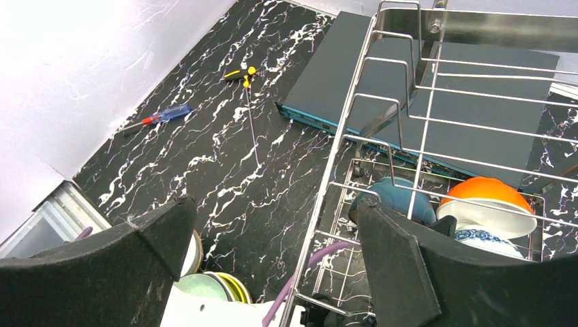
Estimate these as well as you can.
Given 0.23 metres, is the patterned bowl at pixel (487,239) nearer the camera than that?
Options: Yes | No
No
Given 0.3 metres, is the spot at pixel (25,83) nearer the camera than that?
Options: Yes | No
No
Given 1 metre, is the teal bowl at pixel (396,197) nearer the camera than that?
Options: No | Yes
Yes
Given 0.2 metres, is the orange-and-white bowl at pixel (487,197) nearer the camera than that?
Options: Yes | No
No
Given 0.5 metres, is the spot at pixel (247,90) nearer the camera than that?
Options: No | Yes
No
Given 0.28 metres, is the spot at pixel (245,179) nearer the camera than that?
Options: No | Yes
No
